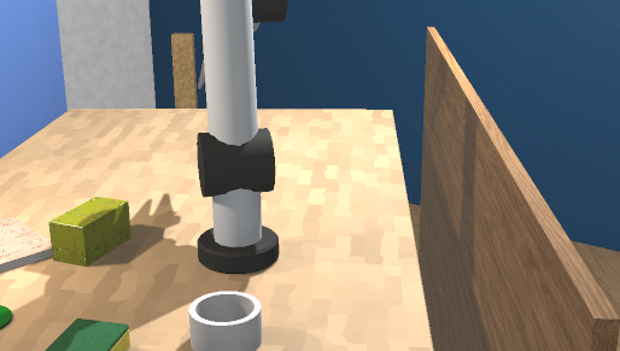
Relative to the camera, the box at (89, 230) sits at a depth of 4.1 ft.
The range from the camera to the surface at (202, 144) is 3.9 ft.
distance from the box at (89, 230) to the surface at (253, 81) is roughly 1.2 ft
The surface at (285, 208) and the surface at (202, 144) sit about 1.1 ft from each other.
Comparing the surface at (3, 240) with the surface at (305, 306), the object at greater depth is the surface at (3, 240).
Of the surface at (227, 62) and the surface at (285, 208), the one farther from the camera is the surface at (285, 208).
